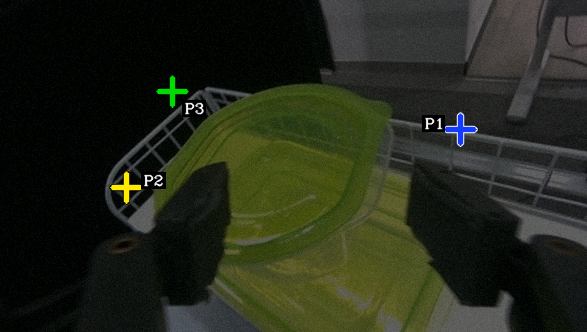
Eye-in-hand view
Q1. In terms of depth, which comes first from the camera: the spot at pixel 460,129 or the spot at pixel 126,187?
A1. spot at pixel 126,187

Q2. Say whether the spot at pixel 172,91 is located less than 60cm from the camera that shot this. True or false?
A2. false

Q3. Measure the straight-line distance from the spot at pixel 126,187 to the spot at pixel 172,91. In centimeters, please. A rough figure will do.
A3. 41

